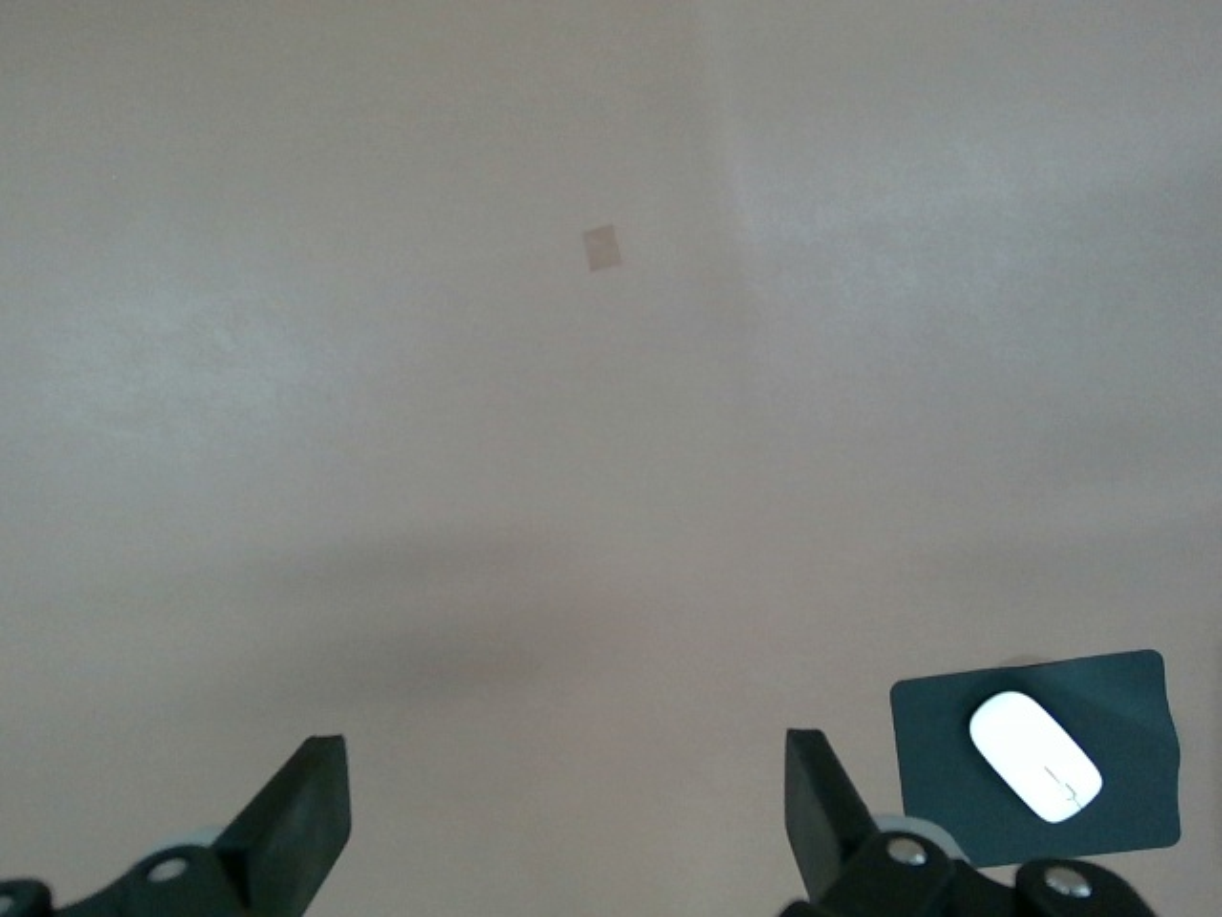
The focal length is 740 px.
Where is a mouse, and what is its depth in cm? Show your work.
Position in the image: (1035, 755)
Edge pixels: (986, 702), (1082, 809)
Size in the image = √((1082 - 986)² + (809 - 702)²) = 144 px
True size ≈ 10.9 cm
Depth = focal length × true size / size in the image = 740 × 10.9 / 144 = 56.0 cm
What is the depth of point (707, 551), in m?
0.559
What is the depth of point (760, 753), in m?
0.574
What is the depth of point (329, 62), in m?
0.533
